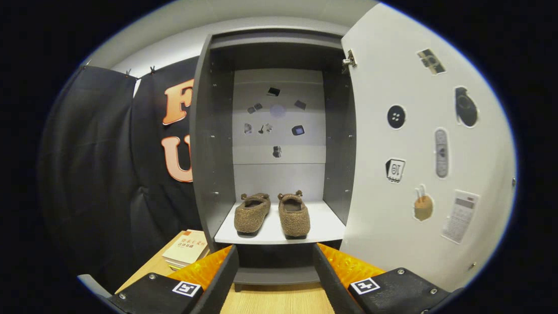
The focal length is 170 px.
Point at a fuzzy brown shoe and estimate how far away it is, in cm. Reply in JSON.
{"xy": [292, 204], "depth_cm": 42.5}
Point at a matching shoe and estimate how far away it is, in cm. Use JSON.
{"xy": [252, 211], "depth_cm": 35.5}
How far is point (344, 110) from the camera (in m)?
0.369
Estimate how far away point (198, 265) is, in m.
0.101
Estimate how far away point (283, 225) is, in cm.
35.5
